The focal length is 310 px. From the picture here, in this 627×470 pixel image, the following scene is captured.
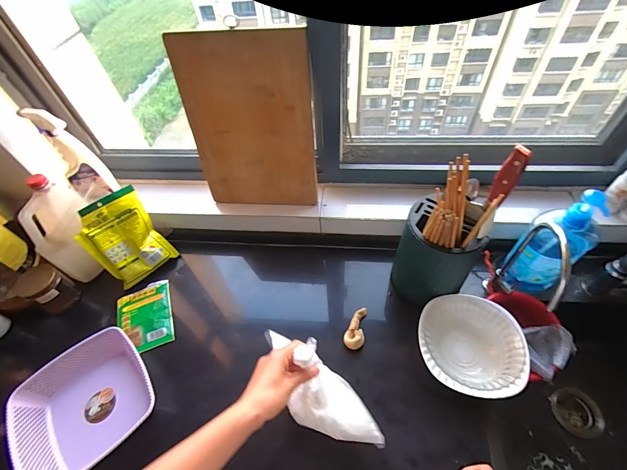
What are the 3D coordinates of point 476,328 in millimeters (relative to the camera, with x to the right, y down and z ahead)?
(332, 192, 633)

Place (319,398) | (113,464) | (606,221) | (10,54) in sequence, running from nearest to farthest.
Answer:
(319,398) → (113,464) → (10,54) → (606,221)

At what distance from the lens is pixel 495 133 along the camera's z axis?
741 mm

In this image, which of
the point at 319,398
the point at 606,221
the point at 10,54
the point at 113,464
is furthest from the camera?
the point at 606,221

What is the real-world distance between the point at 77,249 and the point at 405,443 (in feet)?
2.73

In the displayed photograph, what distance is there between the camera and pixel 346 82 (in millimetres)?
688

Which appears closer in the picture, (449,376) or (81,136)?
(449,376)

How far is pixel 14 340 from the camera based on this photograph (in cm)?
80.5

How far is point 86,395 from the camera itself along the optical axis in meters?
0.65

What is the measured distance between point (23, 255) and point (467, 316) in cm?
101.5

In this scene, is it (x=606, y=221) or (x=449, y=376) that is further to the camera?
(x=606, y=221)

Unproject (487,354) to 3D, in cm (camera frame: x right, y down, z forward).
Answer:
(34.1, 23.4, 60.8)

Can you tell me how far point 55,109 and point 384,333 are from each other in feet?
2.92

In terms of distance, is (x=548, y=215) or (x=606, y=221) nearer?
(x=548, y=215)

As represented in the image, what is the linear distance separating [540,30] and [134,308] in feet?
3.53

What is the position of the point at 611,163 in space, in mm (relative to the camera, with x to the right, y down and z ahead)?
(675, -161, 704)

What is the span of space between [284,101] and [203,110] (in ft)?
0.57

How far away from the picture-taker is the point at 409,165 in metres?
0.77

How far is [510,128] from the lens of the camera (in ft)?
2.39

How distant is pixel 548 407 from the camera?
0.73 m

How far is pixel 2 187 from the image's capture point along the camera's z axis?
0.74 meters

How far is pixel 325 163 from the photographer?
0.77 m

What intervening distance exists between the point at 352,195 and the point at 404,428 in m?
0.53
